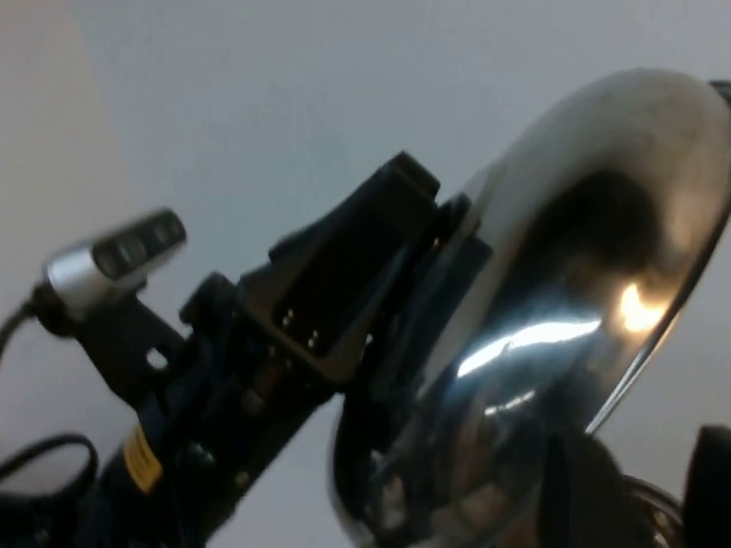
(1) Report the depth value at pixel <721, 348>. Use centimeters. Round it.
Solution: roughly 63 centimeters
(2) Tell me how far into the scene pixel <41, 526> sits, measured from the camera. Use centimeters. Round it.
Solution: roughly 29 centimeters
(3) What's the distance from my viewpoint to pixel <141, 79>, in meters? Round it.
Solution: roughly 0.75 meters
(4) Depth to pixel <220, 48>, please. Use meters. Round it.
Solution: roughly 0.71 meters
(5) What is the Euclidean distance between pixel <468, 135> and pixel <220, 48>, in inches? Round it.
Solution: roughly 10 inches
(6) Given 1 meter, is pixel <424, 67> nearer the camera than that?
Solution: yes
